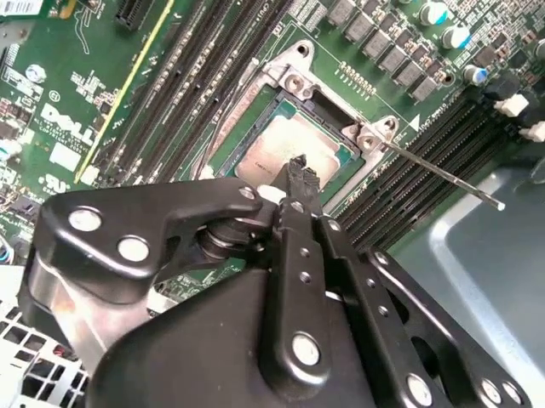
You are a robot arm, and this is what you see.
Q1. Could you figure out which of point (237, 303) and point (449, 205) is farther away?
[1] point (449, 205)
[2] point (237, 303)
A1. 1

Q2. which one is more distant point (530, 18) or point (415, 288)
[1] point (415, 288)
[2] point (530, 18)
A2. 2

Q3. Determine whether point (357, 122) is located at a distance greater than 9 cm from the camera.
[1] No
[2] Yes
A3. 2

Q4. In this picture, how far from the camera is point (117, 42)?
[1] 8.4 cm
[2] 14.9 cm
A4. 2

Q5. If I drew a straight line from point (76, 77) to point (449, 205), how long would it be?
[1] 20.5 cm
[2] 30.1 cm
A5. 1

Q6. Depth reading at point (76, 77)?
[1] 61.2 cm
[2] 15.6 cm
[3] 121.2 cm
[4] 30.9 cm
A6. 2

